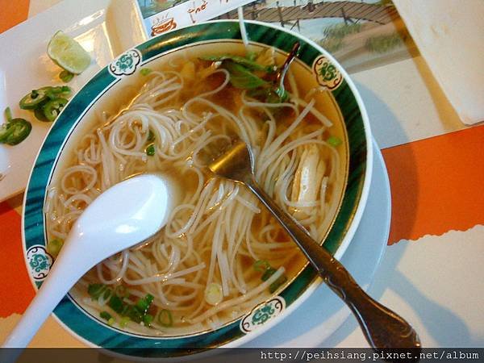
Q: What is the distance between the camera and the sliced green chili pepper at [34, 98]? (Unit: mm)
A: about 497 millimetres
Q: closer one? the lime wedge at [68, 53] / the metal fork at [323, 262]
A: the metal fork
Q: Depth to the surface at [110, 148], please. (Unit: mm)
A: about 438 millimetres
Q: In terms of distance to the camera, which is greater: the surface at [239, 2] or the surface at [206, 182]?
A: the surface at [239, 2]
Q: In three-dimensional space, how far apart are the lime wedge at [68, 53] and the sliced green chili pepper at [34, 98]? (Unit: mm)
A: about 42 millimetres
